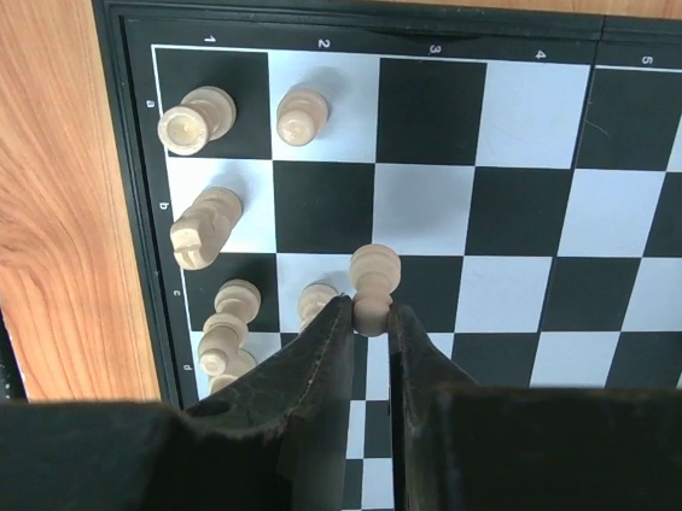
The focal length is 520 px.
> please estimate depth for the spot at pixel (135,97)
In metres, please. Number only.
0.172
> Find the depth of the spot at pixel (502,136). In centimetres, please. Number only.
17.5
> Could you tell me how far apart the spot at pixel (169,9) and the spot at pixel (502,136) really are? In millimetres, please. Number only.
113
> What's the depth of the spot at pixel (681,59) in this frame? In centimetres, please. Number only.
16.3
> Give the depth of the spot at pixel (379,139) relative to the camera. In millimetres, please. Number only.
176
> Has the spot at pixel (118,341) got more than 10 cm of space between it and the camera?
yes
